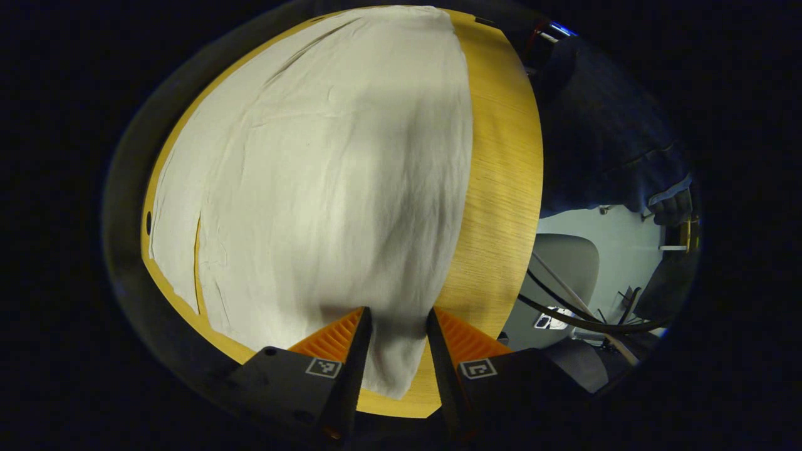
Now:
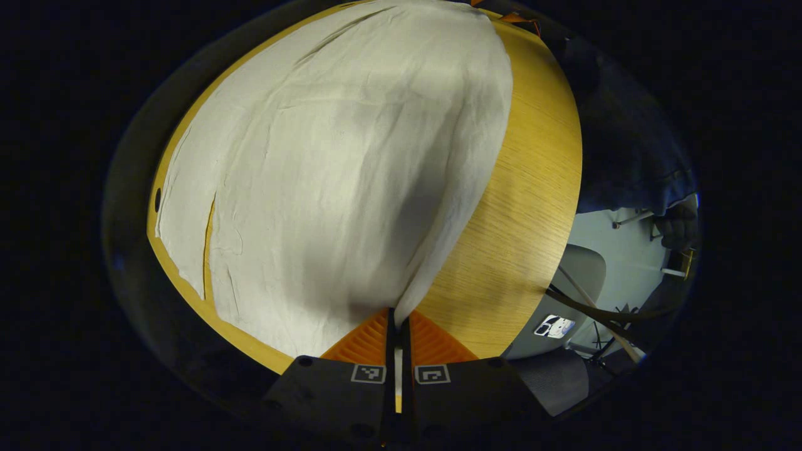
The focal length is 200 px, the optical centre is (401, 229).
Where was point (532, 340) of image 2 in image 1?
[535, 333]
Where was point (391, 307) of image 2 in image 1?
[366, 306]
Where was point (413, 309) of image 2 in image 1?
[387, 305]
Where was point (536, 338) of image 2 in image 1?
[538, 331]
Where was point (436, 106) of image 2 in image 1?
[390, 110]
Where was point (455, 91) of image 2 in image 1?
[407, 93]
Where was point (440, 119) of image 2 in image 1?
[394, 122]
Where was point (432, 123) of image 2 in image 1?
[386, 126]
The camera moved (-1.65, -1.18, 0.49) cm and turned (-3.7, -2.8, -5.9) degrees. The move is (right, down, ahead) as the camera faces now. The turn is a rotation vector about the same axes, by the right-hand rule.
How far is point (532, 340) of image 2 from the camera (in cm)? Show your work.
In image 1: (535, 333)
Lens distortion: too large to triangulate
Depth ≈ 38.8 cm
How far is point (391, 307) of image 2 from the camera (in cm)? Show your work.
In image 1: (366, 306)
Lens distortion: too large to triangulate
Depth ≈ 13.3 cm
